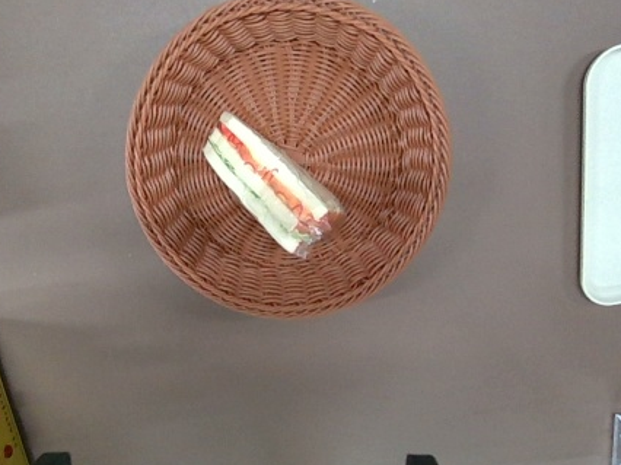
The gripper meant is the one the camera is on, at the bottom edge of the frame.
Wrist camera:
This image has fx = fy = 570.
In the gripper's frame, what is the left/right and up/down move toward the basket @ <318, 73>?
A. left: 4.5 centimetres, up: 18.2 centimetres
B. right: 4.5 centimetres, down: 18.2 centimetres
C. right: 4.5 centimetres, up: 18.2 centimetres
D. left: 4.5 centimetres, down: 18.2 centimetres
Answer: C
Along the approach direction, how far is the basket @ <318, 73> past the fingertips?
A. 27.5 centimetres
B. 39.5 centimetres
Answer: B
